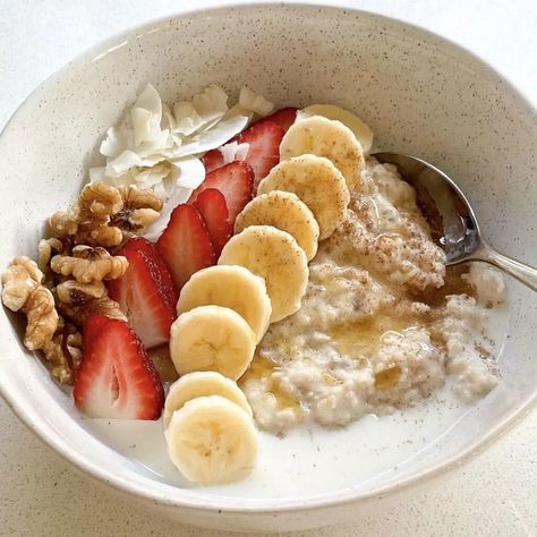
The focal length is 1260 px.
Depth reading at the banana slice at <271, 265> (centimeters)?
42.5 centimetres

Width of the sliced banana pile at <256, 291> please. [centimeters]
3.4 centimetres

Longest visible extent of the coconut flake at <211, 138> (centimeters)?
3.4 centimetres

What's the actual width across the creamy white porridge at <375, 320> (centimeters)?
8.4 centimetres

need width of the sliced strawberry at <117, 375>
[centimeters]
2.7 centimetres

How long is the walnut piece at <90, 264> in reality (centimeters)?
2.5 centimetres

